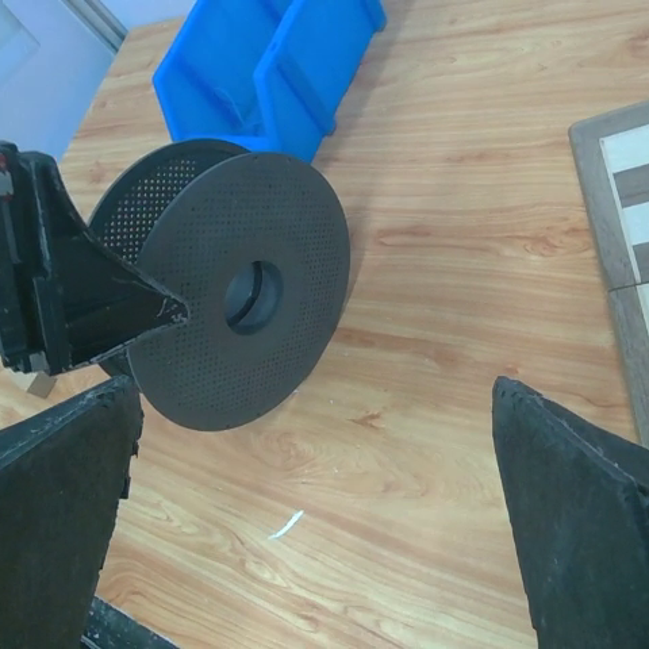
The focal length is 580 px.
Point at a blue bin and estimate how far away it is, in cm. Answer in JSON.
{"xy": [252, 37], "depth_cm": 65.2}
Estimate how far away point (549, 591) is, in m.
0.107
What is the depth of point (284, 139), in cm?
54.5
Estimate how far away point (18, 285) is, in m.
0.251
